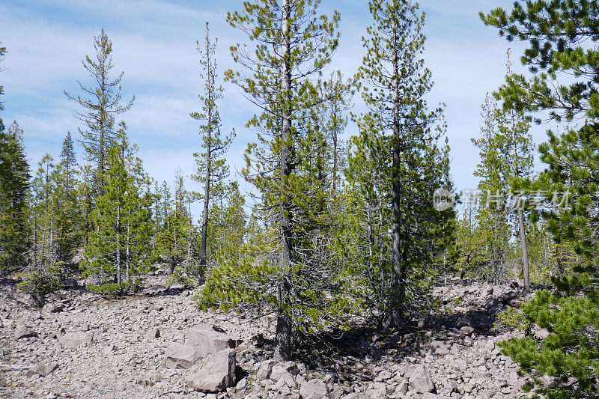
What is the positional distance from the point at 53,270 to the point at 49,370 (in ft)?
35.8

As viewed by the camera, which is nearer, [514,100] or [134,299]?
[514,100]

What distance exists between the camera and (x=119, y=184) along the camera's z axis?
18031mm

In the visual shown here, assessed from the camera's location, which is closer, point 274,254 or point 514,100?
point 514,100

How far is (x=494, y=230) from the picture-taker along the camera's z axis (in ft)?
76.9

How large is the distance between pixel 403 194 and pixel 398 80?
14.6ft

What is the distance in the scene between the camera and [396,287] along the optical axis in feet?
41.4

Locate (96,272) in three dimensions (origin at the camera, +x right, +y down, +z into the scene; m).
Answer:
(-10.12, 3.62, 17.72)

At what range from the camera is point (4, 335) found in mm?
12359

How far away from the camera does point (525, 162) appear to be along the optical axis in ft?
69.4

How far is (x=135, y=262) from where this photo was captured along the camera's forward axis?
60.8 ft

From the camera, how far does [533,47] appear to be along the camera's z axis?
725 cm

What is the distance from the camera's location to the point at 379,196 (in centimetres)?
1391

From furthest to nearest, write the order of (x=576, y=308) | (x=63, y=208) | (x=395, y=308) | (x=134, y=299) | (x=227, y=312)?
(x=63, y=208)
(x=134, y=299)
(x=395, y=308)
(x=227, y=312)
(x=576, y=308)

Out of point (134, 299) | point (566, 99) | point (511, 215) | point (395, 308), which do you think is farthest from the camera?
point (511, 215)

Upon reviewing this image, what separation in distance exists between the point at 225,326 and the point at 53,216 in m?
19.1

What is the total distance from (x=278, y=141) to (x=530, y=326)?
9.21 m

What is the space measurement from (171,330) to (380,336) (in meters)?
7.39

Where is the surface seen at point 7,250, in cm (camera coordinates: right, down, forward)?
(-2253, 393, 2748)

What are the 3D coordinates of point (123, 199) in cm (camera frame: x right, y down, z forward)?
(-878, 0, 1780)

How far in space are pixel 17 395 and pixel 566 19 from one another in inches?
564

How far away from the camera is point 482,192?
78.5 ft

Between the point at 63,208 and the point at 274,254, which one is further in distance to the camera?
the point at 63,208
